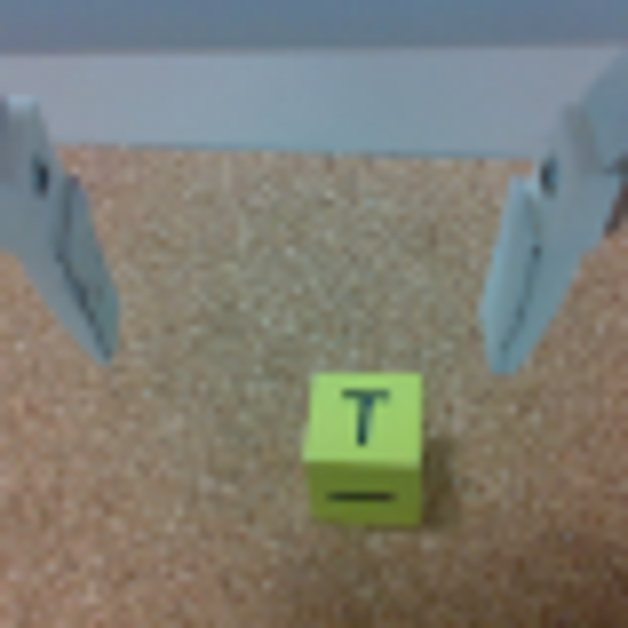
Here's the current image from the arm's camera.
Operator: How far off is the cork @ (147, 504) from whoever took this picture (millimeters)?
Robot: The camera is 271 millimeters from the cork @ (147, 504).
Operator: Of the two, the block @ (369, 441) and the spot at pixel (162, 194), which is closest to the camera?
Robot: The block @ (369, 441) is closest.
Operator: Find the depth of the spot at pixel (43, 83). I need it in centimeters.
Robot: Looks like 42.6 centimeters.
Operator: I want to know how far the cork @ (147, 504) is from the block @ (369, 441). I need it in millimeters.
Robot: Best guess: 80 millimeters.
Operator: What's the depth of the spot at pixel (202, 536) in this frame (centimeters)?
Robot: 26.2 centimeters from the camera.
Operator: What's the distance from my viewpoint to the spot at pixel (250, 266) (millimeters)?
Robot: Looks like 345 millimeters.
